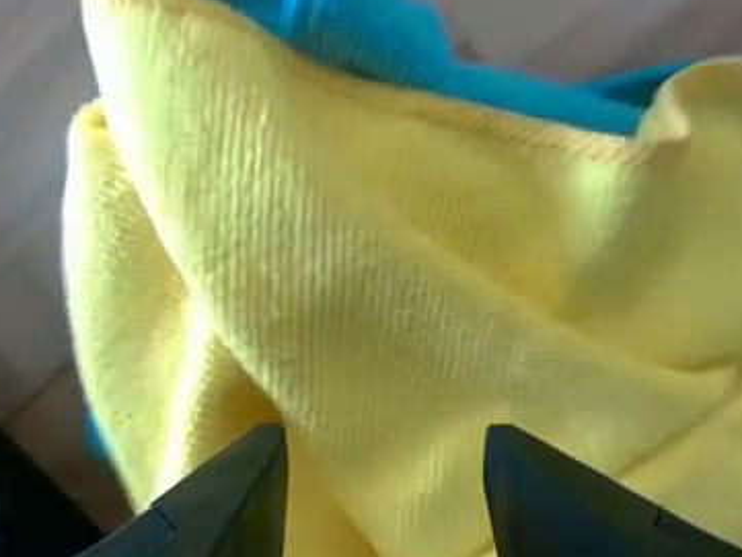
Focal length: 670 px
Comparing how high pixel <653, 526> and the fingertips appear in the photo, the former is lower.
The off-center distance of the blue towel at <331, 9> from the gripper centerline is 11 millimetres left.
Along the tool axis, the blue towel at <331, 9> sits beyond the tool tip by 44 millimetres.
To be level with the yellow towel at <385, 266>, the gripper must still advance 26 millimetres.
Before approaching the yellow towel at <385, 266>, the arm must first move 1 millimetre left and 26 millimetres up.
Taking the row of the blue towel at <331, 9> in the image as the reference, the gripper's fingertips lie below it.
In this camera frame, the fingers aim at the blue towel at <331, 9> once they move up.
